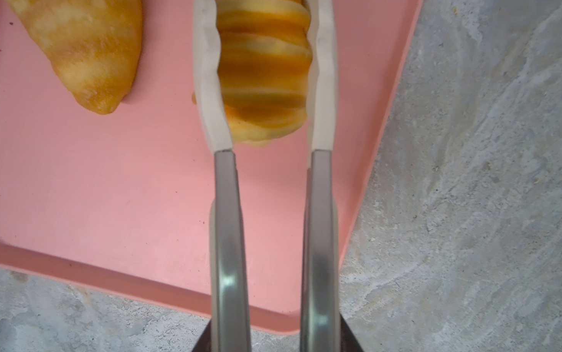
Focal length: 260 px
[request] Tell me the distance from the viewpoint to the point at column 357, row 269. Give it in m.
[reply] 0.209
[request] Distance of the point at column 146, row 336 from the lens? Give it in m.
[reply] 0.201
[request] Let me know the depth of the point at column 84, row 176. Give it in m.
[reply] 0.180
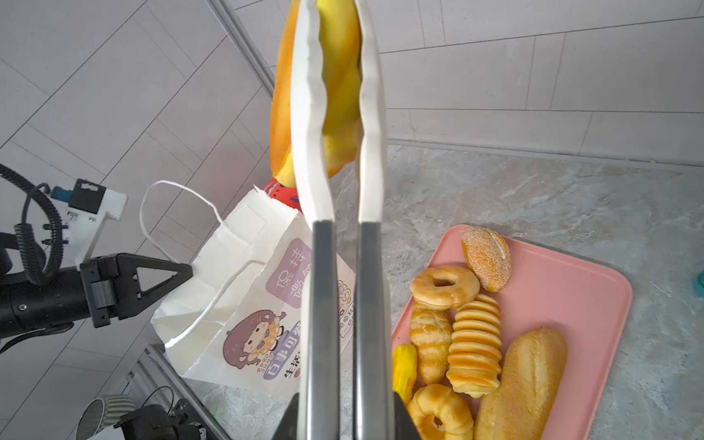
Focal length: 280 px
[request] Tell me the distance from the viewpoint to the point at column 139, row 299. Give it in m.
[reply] 0.323
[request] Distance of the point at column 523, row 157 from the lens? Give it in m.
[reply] 0.570
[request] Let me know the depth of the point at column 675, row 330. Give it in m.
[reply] 0.353
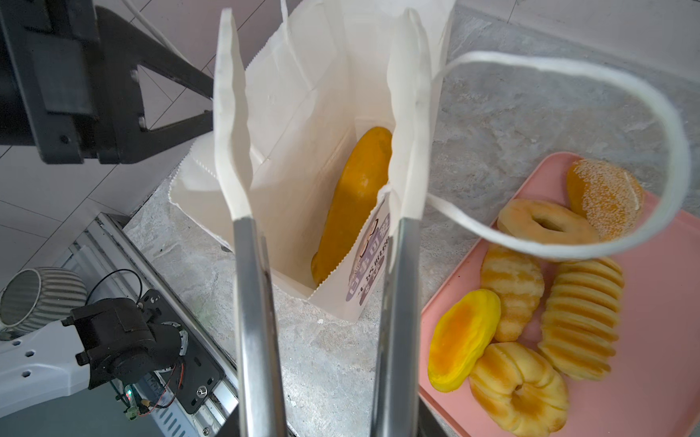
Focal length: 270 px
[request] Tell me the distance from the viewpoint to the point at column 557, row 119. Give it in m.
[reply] 0.453
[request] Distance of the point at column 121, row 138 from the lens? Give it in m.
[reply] 0.139
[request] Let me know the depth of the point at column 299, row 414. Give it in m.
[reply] 0.345
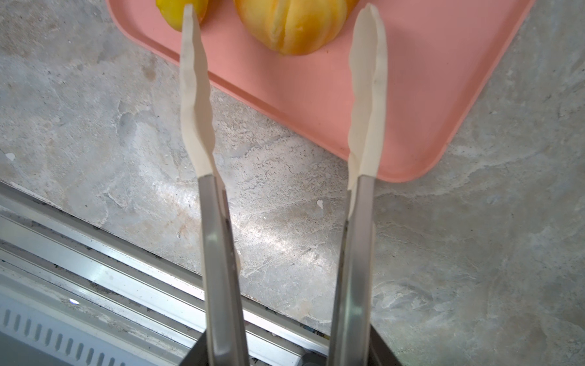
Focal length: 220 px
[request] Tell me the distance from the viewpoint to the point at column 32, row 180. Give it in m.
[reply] 0.195
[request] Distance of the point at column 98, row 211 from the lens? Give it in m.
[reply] 0.195
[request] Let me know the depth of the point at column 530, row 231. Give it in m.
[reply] 0.179
